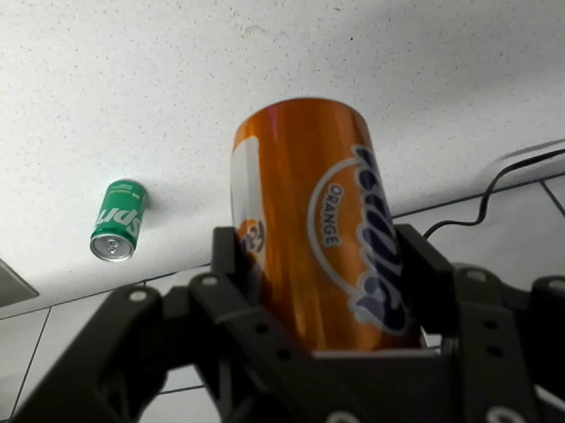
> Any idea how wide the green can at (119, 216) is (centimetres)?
5.3cm.
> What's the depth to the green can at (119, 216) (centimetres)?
55.6cm.
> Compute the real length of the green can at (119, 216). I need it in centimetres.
11.1cm.
